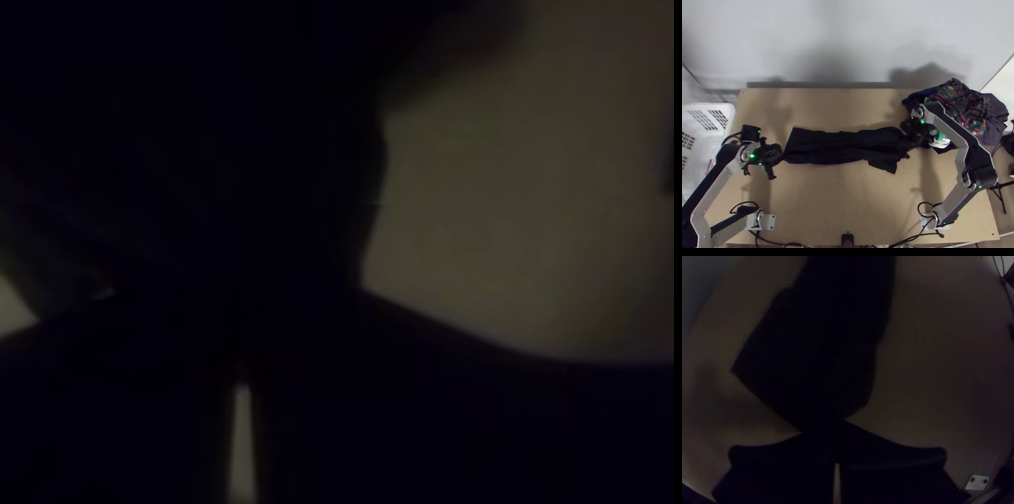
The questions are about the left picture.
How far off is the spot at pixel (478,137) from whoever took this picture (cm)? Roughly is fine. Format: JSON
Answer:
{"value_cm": 15}
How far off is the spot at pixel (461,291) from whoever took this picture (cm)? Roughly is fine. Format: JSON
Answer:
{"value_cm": 18}
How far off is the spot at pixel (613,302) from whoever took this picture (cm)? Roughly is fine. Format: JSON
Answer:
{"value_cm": 18}
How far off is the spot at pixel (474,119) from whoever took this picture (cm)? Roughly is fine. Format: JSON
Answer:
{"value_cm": 15}
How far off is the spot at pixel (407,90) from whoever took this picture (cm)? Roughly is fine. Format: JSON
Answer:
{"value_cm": 13}
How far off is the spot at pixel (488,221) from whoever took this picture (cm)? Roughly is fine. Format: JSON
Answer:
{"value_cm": 17}
